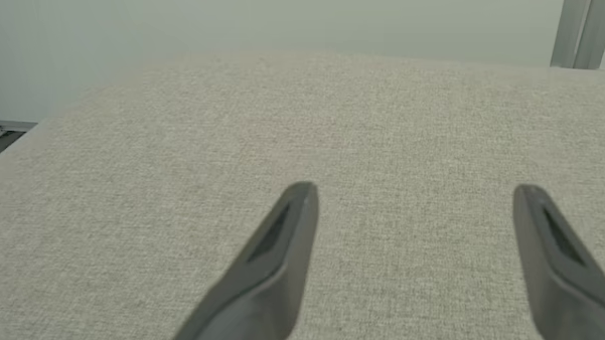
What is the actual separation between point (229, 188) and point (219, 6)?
0.552 m

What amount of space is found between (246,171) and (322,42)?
1.663 ft

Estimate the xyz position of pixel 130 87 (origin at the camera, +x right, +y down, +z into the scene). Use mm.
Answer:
(-137, -68, 429)

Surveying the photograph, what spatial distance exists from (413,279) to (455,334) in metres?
0.033

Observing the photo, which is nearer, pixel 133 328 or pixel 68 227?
pixel 133 328

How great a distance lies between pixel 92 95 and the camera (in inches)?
17.02

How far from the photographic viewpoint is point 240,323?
0.246 feet

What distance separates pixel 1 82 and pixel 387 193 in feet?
2.998

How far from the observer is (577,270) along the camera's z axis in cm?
7.4

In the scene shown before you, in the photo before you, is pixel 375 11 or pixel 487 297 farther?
pixel 375 11

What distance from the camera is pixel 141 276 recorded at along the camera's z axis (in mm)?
245

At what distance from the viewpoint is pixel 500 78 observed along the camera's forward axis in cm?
37.9

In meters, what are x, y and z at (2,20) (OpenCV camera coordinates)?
(-0.479, -0.243, 0.882)

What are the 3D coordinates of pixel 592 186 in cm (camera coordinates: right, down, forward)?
(16.3, 0.9, 25.2)

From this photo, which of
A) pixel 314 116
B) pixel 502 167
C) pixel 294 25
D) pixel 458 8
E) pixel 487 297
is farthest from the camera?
pixel 294 25

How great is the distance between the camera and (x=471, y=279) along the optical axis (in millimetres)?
213

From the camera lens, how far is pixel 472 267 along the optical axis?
218 millimetres

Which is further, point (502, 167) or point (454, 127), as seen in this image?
point (454, 127)

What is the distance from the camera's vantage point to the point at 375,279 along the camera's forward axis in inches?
8.69

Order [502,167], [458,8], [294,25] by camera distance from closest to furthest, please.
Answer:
[502,167] < [458,8] < [294,25]

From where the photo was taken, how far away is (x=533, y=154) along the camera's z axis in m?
0.281

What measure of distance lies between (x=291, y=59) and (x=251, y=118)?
11.4cm

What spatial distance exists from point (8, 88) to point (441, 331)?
3.223 ft
